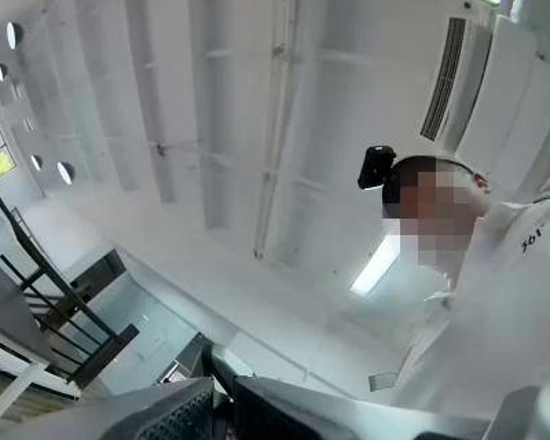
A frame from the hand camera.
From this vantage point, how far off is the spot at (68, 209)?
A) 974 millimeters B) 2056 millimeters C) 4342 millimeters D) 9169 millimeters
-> C) 4342 millimeters
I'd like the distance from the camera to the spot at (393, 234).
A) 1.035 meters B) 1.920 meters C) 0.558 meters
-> B) 1.920 meters
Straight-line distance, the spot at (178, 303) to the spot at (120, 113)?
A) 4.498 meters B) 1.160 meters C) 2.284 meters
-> A) 4.498 meters
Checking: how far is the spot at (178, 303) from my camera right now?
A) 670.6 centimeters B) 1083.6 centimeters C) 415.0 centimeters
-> C) 415.0 centimeters
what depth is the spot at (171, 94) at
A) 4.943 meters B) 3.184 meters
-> B) 3.184 meters
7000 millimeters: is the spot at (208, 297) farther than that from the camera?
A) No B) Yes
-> A) No
